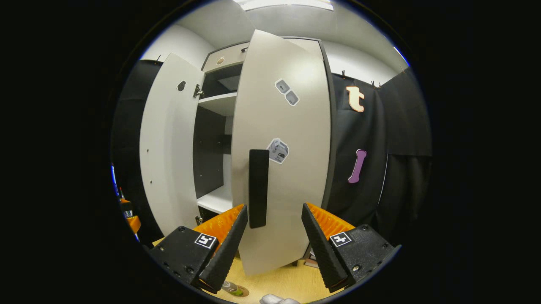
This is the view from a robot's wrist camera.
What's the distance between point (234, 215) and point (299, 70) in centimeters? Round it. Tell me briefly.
Roughly 41 cm.
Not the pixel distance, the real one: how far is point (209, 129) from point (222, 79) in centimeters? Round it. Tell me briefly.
Looks like 31 cm.
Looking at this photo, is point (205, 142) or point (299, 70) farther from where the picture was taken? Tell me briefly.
Looks like point (205, 142).
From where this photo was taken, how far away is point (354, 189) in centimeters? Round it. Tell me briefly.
About 84 cm from the camera.
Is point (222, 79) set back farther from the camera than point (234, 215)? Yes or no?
Yes.
